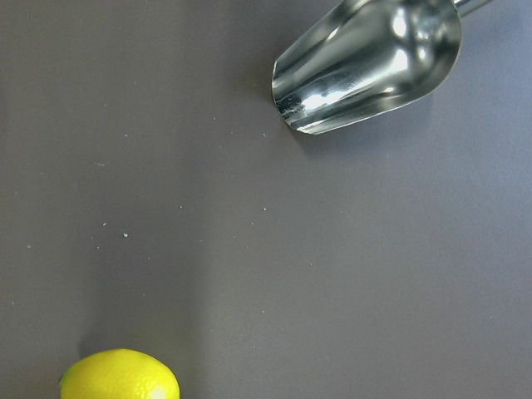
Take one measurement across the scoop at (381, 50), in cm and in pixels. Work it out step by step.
Physical span ≈ 14.9 cm
Opposite edges: (271, 89), (459, 23)
Span in pixels = √((459 − 271)² + (89 − 23)²) = 199 px
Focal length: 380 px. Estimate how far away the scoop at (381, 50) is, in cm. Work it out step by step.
Distance = focal length × physical span / span in pixels = 380 × 14.9 / 199 = 28.5 cm
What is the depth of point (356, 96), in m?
0.310
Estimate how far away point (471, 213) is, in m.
0.334
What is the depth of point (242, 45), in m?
0.325
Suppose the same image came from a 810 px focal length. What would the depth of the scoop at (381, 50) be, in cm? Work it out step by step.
Distance = focal length × physical span / span in pixels = 810 × 14.9 / 199 = 60.6 cm
